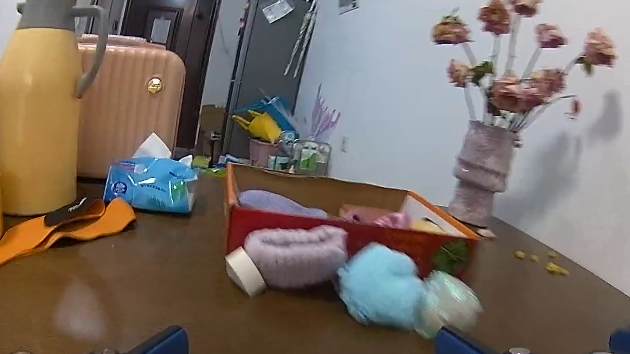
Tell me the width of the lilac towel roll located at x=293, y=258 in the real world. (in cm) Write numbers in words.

Six centimetres

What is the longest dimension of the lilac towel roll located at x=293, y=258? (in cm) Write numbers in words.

Nine centimetres

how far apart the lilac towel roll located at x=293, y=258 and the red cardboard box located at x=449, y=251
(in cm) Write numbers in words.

Twenty-three centimetres

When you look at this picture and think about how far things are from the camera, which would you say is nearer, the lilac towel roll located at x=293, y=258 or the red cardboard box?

The lilac towel roll

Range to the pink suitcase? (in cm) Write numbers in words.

Fifty-six centimetres

